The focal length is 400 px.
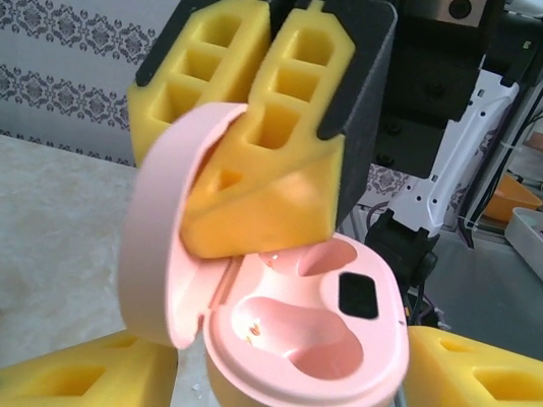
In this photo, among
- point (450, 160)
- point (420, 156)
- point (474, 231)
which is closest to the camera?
point (420, 156)

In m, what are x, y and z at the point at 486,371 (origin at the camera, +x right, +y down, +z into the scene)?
(0.038, 0.030, 0.069)

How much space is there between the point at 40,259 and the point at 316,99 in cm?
51.7

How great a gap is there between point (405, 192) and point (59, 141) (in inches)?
27.28

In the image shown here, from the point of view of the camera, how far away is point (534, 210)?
0.929 m

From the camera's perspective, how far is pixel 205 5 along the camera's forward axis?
10.5cm

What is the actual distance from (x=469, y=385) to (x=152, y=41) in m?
0.769

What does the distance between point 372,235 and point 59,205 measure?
45.4 centimetres

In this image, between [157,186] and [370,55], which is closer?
[157,186]

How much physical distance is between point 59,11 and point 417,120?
77.3 centimetres

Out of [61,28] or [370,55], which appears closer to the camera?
[370,55]

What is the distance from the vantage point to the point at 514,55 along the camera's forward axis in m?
0.396

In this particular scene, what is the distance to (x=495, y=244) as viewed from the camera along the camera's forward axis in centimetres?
84.6

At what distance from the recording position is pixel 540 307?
67.0 cm

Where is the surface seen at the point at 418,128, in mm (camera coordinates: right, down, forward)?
(50, -26, 134)

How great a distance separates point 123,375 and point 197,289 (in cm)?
1.9

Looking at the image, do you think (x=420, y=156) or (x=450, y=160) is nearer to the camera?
(x=420, y=156)

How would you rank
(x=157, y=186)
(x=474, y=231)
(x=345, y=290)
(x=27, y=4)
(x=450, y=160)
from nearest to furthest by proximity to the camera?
(x=157, y=186) → (x=345, y=290) → (x=450, y=160) → (x=27, y=4) → (x=474, y=231)

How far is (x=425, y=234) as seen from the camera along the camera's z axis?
0.465 m

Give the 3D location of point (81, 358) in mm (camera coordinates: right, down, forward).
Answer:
(-34, 28, 73)

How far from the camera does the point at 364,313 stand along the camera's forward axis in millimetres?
79

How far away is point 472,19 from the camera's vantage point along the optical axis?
11.1cm

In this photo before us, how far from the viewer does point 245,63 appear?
0.094 metres
